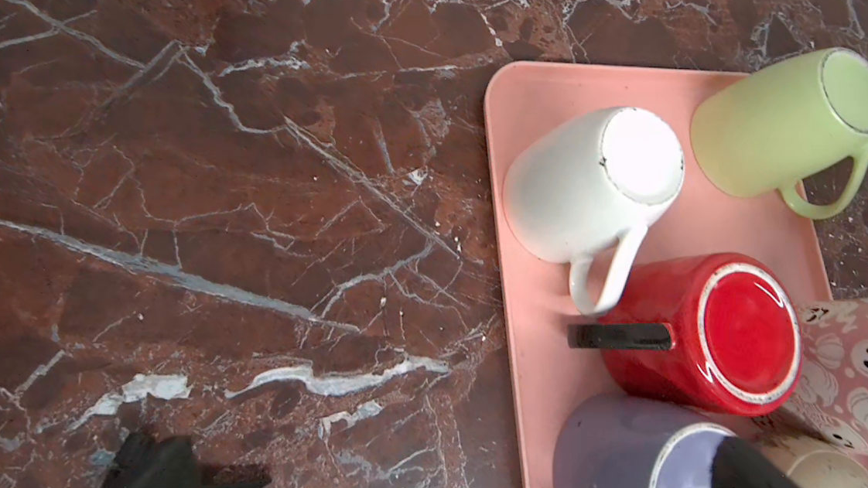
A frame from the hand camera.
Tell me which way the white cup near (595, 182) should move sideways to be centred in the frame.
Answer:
Left.
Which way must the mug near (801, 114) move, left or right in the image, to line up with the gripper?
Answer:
Left.
